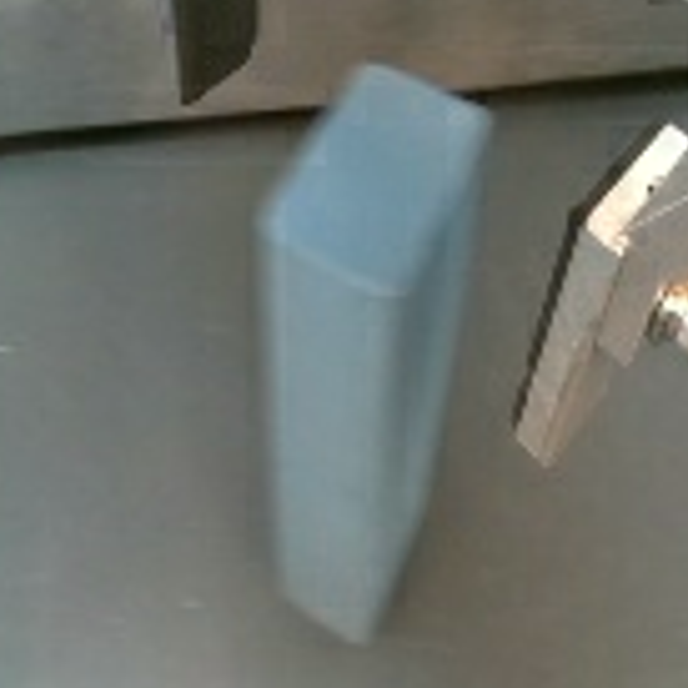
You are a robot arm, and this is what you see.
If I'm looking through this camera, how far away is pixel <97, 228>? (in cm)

27.0 centimeters

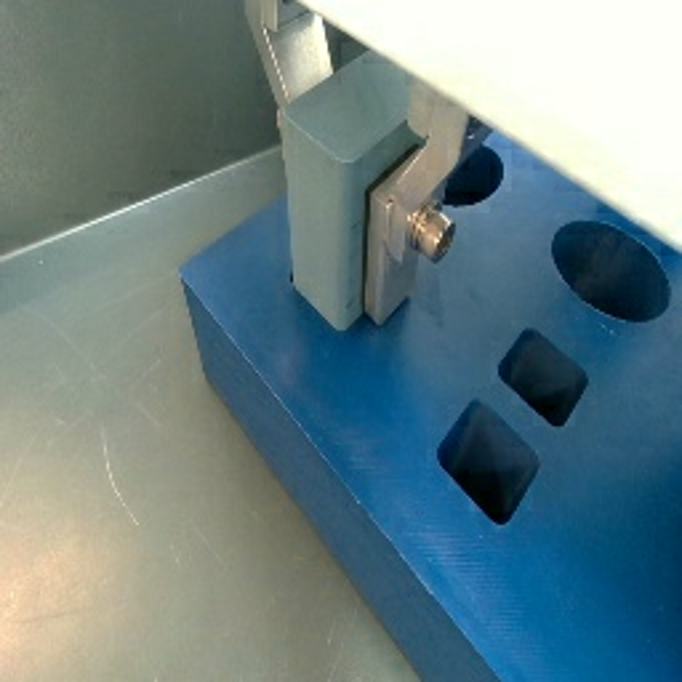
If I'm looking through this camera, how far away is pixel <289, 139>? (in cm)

11.1 centimeters

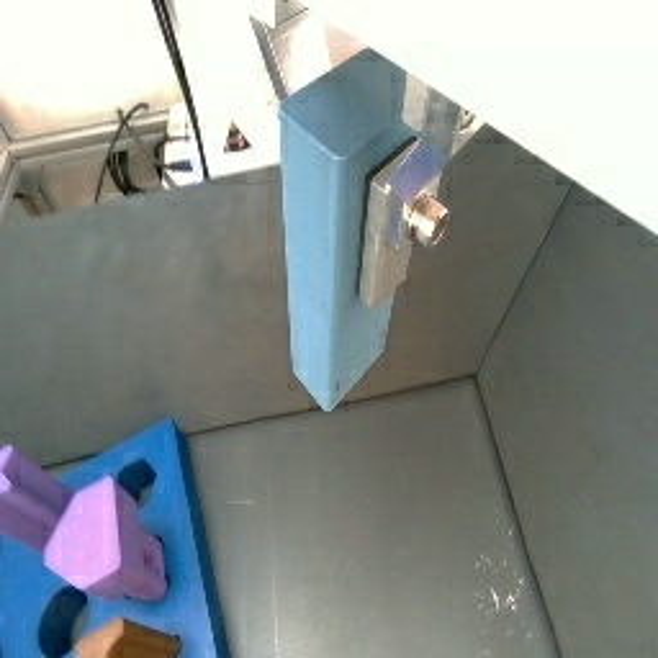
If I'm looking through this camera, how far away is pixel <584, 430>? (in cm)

36.6 centimeters

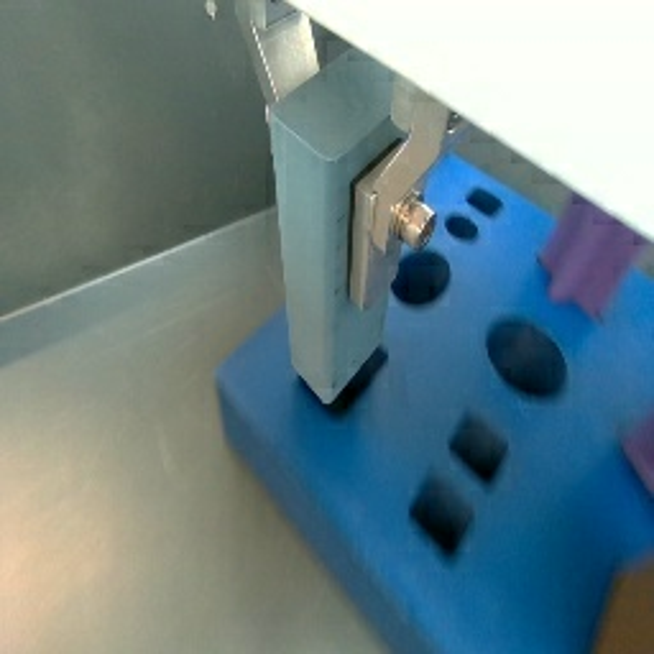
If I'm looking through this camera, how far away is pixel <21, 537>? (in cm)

20.0 centimeters

